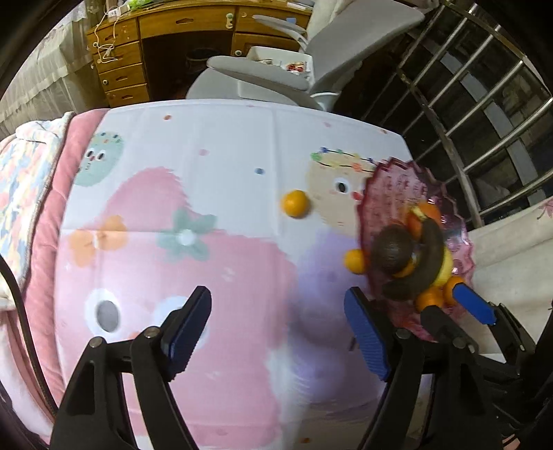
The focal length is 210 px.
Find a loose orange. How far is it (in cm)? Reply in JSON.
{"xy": [294, 203], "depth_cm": 26.2}
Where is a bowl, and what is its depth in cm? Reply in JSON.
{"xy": [397, 194], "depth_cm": 30.1}
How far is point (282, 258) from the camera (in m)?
0.264
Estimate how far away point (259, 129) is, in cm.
32.1
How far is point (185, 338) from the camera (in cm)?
8.1
